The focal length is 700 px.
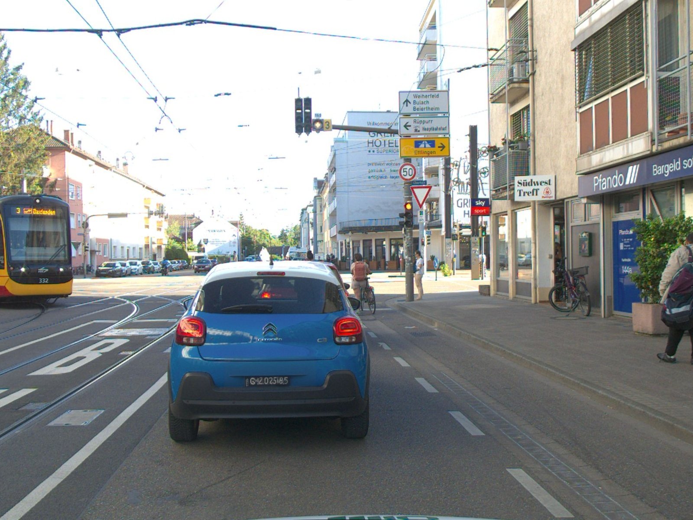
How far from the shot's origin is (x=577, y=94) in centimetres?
1459

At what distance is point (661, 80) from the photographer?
454 inches

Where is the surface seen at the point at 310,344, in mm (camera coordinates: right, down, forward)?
(-288, 645, 5598)

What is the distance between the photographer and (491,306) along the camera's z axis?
18.6 meters

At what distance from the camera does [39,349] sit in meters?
12.1

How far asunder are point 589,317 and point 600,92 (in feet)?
14.7

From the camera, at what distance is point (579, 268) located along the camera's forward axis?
50.4 ft

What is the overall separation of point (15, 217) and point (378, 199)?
178 feet

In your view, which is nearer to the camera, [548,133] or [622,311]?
[622,311]

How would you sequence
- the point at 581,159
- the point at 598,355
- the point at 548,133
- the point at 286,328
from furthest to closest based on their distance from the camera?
the point at 548,133 > the point at 581,159 > the point at 598,355 > the point at 286,328

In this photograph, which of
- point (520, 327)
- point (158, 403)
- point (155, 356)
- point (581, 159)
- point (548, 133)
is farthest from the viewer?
point (548, 133)

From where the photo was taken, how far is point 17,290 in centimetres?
2161

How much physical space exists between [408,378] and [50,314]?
13.6 m

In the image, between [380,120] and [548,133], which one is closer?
[548,133]

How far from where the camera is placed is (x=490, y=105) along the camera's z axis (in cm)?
2320

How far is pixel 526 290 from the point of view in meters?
20.3

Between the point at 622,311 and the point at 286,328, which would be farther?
the point at 622,311

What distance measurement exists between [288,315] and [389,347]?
270 inches

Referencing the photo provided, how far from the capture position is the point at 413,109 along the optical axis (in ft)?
76.2

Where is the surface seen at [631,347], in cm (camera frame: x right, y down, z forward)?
(414, 121, 1017)

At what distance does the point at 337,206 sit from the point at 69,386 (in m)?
65.9

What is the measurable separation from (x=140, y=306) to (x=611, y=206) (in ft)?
47.5

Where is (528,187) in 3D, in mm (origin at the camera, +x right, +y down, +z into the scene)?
(4640, -1763, 17806)
